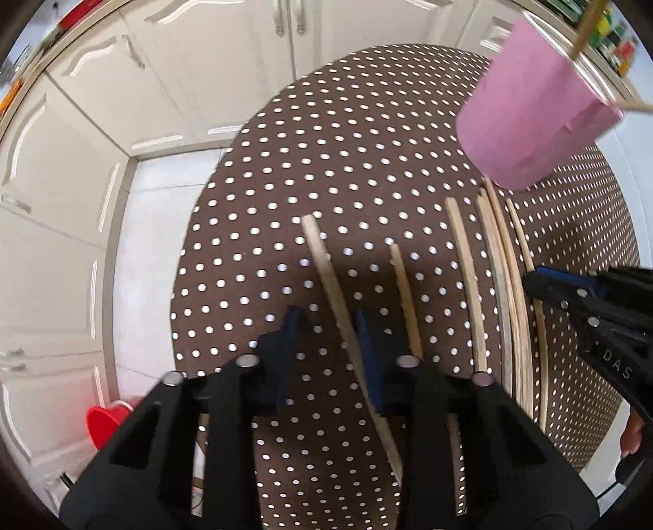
The z-distance from the camera to the point at (351, 154) is 14.3cm.
The z-distance from the camera to the point at (252, 380) is 6.8cm.
The z-distance from the camera to the point at (403, 298) is 12.5cm.
The z-distance from the camera to the point at (334, 431) is 11.1cm.
The z-distance from the camera to the point at (492, 207) is 14.0cm.
The z-distance from the camera to the point at (243, 221) is 13.3cm.
The depth at the point at (466, 219) is 13.6cm.
